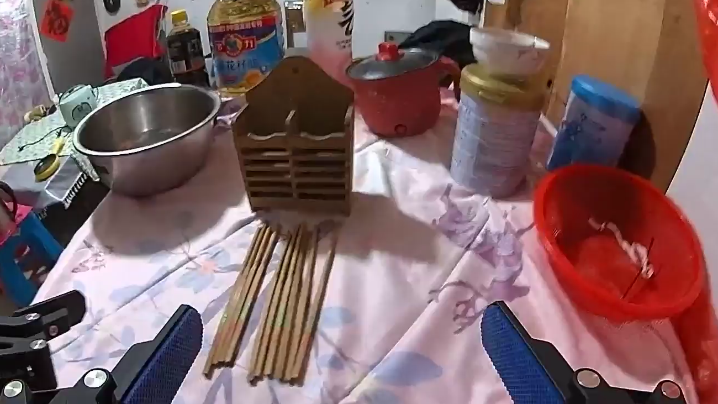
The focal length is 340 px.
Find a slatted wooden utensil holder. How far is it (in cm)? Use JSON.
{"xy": [294, 129], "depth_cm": 39.6}
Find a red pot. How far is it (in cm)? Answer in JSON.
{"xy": [398, 82], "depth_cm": 52.0}
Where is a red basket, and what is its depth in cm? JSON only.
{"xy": [589, 261], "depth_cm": 36.3}
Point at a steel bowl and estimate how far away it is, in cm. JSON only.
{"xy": [143, 159], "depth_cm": 42.2}
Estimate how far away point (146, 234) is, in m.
0.435
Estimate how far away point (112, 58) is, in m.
2.226
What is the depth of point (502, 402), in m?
0.250
